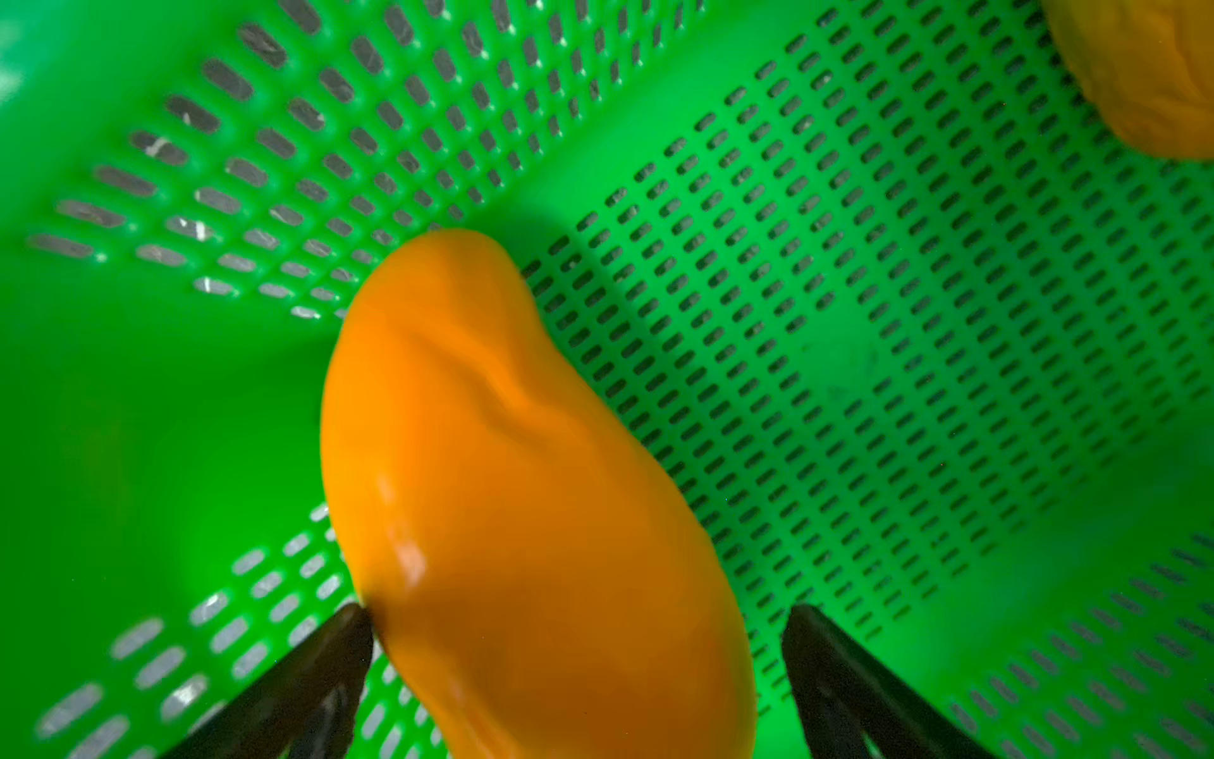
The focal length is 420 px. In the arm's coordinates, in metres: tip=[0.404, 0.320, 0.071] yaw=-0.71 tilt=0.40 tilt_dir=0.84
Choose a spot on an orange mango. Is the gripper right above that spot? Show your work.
Orange mango: pixel (545, 594)
Going straight down, the gripper lands at: (589, 622)
Gap right in the picture ≈ -0.009 m
Gap up in the picture ≈ 0.009 m
Picture right, in the arm's axes = (cos(yaw), sin(yaw)) = (cos(-0.71), sin(-0.71)) = (0.758, -0.652)
Picture up, in the arm's axes = (-sin(yaw), cos(yaw)) = (0.652, 0.758)
Move = gap right × picture right + gap up × picture up = -0.009 × (0.758, -0.652) + 0.009 × (0.652, 0.758) = (-0.001, 0.013) m
New position = tip + move = (0.404, 0.320) + (-0.001, 0.013) = (0.403, 0.333) m
Distance to move = √((-0.001)² + 0.013²) = 0.013 m
Lined up (within 0.02 m)? 0.013 < 0.02, so yes
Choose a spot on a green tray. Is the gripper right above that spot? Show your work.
Green tray: pixel (870, 280)
Going straight down, the gripper lands at: (589, 622)
Gap right in the picture ≈ 0.095 m
Gap up in the picture ≈ 0.081 m
Picture right, in the arm's axes = (cos(yaw), sin(yaw)) = (cos(-0.71), sin(-0.71)) = (0.758, -0.652)
Picture up, in the arm's axes = (-sin(yaw), cos(yaw)) = (0.652, 0.758)
Move = gap right × picture right + gap up × picture up = 0.095 × (0.758, -0.652) + 0.081 × (0.652, 0.758) = (0.125, -0.001) m
New position = tip + move = (0.404, 0.320) + (0.125, -0.001) = (0.529, 0.319) m
Distance to move = √(0.125² + (-0.001)²) = 0.125 m
Lined up (within 0.02 m)? 0.125 ≥ 0.02, so no
